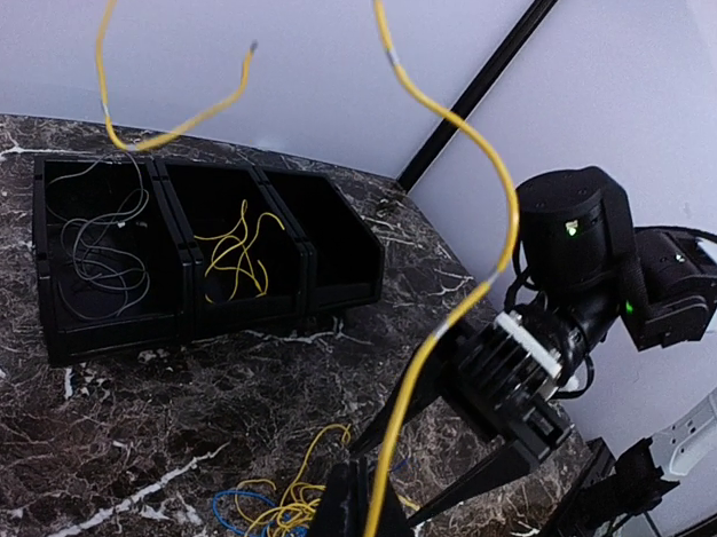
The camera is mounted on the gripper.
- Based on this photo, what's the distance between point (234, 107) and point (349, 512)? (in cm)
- Roughly 64 cm.
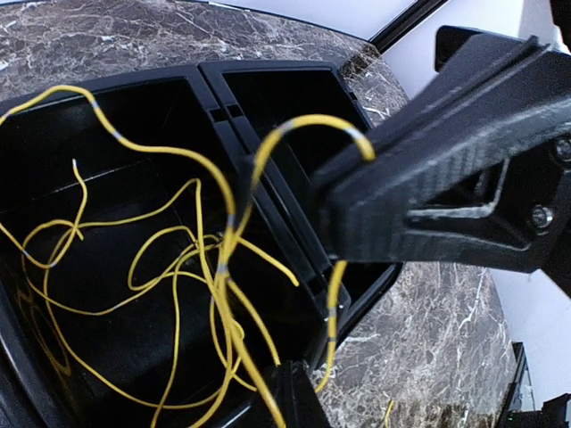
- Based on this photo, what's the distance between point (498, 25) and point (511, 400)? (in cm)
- Roughly 68 cm.
